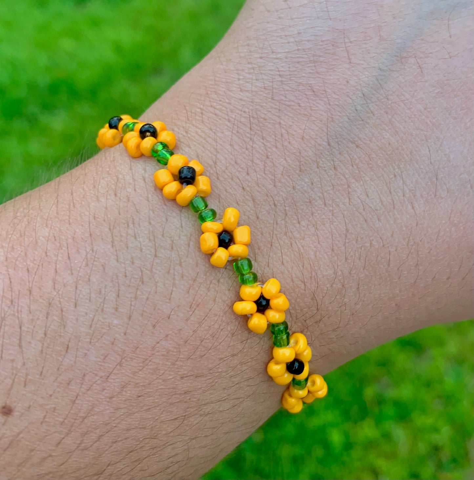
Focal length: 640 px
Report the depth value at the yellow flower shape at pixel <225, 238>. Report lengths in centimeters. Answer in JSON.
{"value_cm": 10.8}
